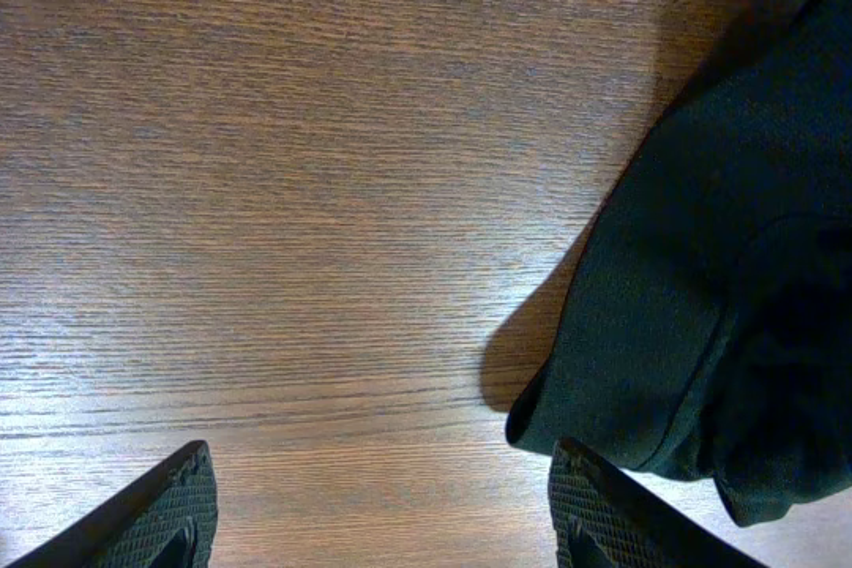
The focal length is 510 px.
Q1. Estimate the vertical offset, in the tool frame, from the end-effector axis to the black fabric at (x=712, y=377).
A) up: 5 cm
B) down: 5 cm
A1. B

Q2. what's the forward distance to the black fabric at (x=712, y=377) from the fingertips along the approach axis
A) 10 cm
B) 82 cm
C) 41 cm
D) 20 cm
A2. A

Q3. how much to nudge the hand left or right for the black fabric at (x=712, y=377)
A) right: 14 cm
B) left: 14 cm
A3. A

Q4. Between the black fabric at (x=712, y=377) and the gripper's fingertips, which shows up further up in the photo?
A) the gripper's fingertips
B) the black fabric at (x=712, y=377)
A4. B

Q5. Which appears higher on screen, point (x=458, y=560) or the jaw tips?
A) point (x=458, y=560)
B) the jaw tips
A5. B

